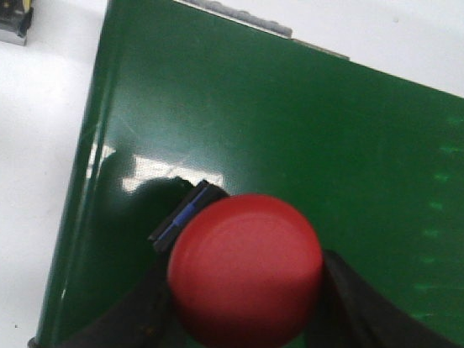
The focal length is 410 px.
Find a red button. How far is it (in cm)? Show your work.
Position in the image: (246, 261)
Edges: (170, 262), (318, 287)
Size in pixels = sqrt((318 - 170)**2 + (287 - 262)**2) = 150 px
Physical size ~ 3.6 cm
Depth = focal length * physical size / size in pixels = 410 * 3.6 / 150 = 9.8 cm
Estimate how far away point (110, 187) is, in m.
0.172
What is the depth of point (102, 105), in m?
0.172
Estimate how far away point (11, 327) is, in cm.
22.4
